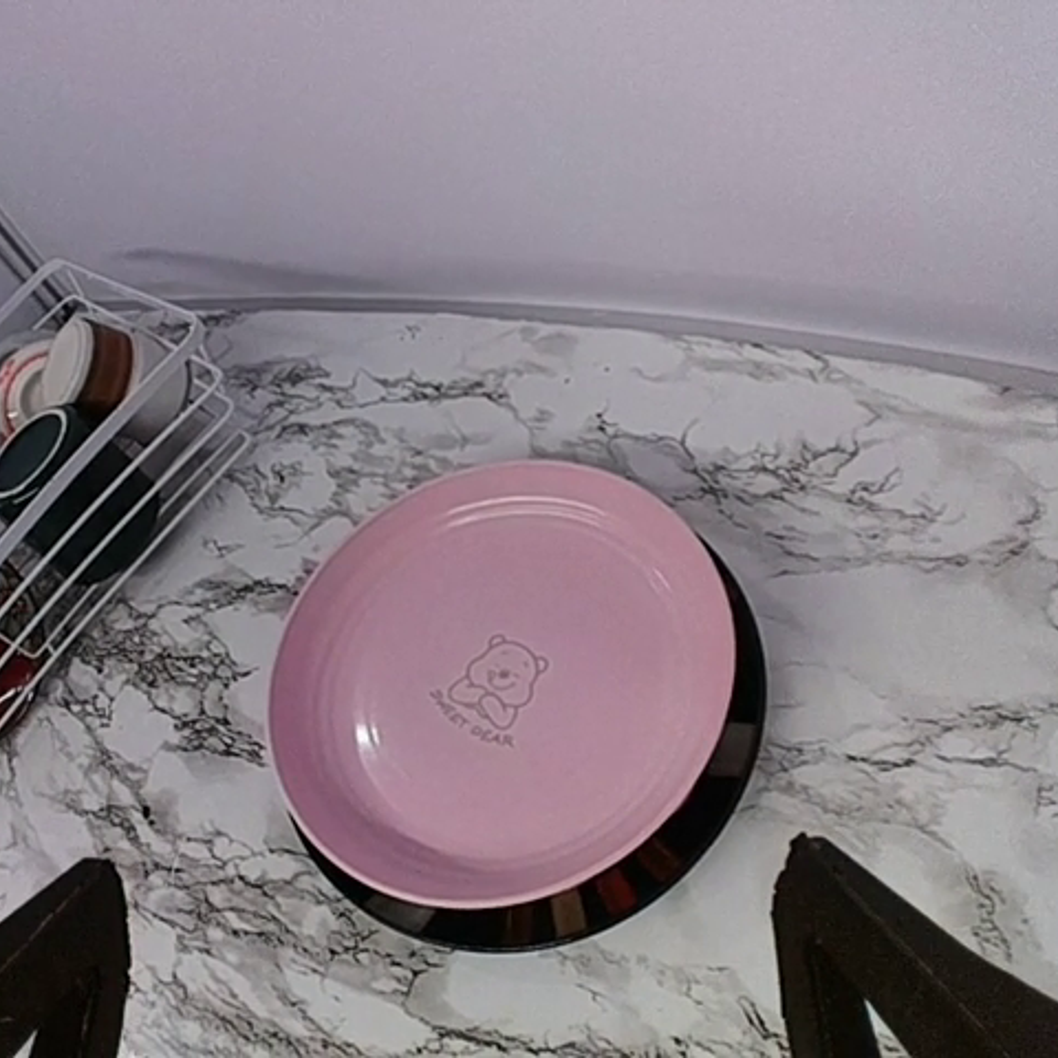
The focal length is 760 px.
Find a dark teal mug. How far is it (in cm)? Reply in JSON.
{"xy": [42, 446], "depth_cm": 41.2}
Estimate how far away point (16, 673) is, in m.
0.434
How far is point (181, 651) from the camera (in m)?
0.436
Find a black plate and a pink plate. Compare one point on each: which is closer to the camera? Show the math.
Black plate: pixel (616, 893), depth ~ 25.8 cm
Pink plate: pixel (508, 660), depth ~ 32.1 cm
Depths: 25.8 < 32.1
Closer to the camera: black plate
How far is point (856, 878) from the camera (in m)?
0.079
